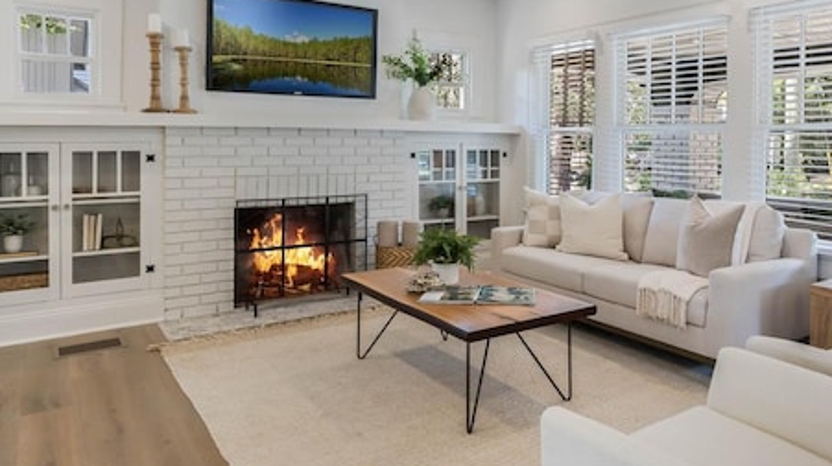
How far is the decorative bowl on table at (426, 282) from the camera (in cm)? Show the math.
Edge pixels: (407, 283), (445, 283)
True size ≈ 20.6 cm
Apparent size = 445 - 407 = 38 px
Focal length ≈ 630 px
Distance = focal length * true size / apparent size = 630 * 20.6 / 38 = 341.5 cm
